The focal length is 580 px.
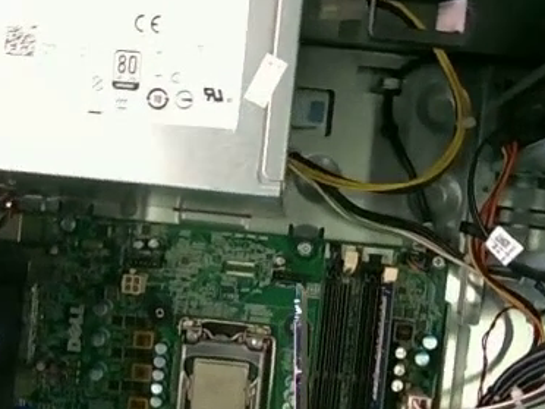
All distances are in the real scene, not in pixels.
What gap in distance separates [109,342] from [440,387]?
187mm

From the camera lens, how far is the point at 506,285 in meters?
0.319

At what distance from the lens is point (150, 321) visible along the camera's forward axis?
1.036 feet

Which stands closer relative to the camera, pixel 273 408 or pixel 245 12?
pixel 245 12

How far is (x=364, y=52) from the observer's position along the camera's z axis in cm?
33.6

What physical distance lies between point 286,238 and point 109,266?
0.099 metres

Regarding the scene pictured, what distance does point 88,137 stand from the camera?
181 millimetres

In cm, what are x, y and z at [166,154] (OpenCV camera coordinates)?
(-3.3, -1.5, 18.0)

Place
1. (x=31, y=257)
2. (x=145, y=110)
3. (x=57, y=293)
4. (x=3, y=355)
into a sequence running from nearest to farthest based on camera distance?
1. (x=145, y=110)
2. (x=3, y=355)
3. (x=31, y=257)
4. (x=57, y=293)

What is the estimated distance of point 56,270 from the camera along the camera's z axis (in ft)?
1.048

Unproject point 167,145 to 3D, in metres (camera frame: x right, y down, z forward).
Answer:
(-0.032, -0.018, 0.180)

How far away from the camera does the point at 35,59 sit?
183 mm

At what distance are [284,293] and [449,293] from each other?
0.305ft

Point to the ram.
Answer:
[299, 386]

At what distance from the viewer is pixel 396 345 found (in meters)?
0.307

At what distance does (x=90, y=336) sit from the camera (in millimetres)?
316

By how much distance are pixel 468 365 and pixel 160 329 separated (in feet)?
0.573

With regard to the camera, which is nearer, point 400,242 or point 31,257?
point 31,257

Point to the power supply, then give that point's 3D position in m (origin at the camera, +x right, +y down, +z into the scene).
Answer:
(93,49), at (-0.055, -0.047, 0.183)
